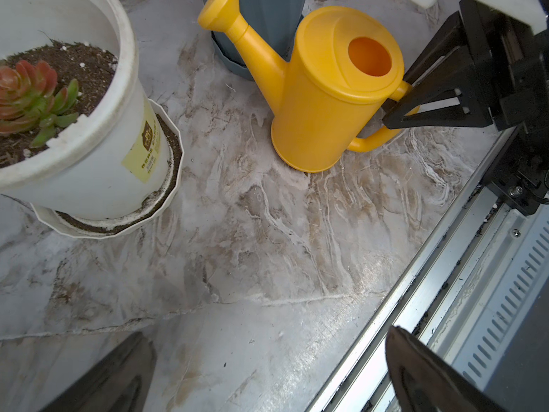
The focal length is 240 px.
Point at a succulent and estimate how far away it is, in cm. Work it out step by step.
Location: (19, 101)
Opposite edges: (12, 133), (47, 63)
Size in the image = √((47 - 12)² + (133 - 63)²) = 78 px
Real size ≈ 5.5 cm
Depth = focal length · real size / size in the image = 240 · 5.5 / 78 = 16.9 cm
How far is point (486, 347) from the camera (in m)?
0.265
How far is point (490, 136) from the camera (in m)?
0.339
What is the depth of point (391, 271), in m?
0.277
